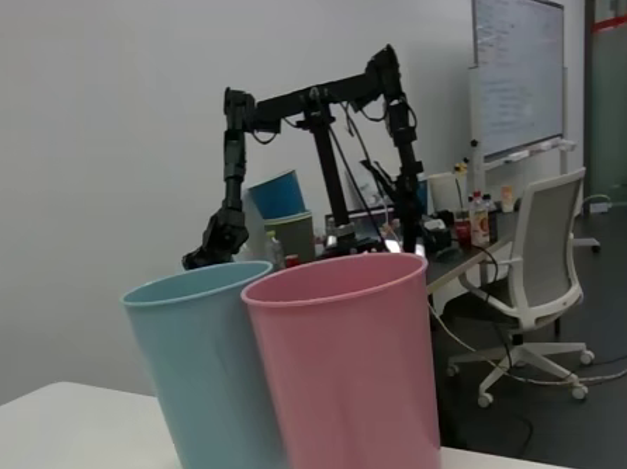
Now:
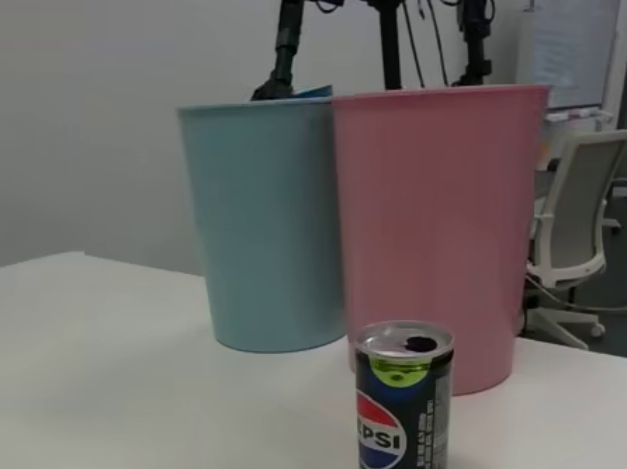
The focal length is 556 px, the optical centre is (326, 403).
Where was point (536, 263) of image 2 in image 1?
[513, 304]
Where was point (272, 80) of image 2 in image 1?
[223, 209]
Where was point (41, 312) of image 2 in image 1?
[31, 459]
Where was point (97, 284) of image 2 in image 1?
[82, 418]
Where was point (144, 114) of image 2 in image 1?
[120, 225]
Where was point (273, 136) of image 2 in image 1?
[203, 319]
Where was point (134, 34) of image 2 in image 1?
[104, 157]
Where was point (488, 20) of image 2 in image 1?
[413, 127]
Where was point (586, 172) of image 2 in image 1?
[547, 213]
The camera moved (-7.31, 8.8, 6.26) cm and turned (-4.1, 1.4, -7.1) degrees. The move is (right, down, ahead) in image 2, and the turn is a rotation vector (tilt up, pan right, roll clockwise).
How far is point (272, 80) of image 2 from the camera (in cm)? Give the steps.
Same point in image 1: (223, 209)
Lens distortion: small
With the camera's turn undone = (223, 209) rotated by (4.1, -1.4, 7.1) degrees = (234, 150)
Disparity in y = 150 − 80 = 70 px
Pixels from centre = 150 − 403 = -253 px
Depth = (focal length × move down − pixels from centre × move ahead) / disparity = (556 × 8.8 − (-253) × 6.26) / 70 = (4892.8 − (-1583.78)) / 70 = 6476.58 / 70 = 92.5 cm
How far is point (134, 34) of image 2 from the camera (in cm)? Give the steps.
Same point in image 1: (104, 157)
Lens distortion: too large to triangulate
Depth ≈ 151.7 cm
